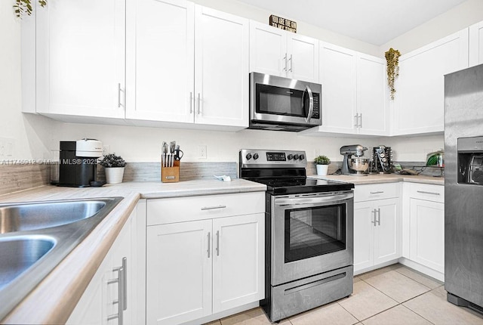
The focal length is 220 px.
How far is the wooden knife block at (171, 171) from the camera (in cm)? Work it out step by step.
Edges: (174, 160), (174, 182)
Physical size ≈ 17.5 cm
Apparent size = 182 − 160 = 22 px
Distance = focal length × physical size / apparent size = 220 × 17.5 / 22 = 175.0 cm
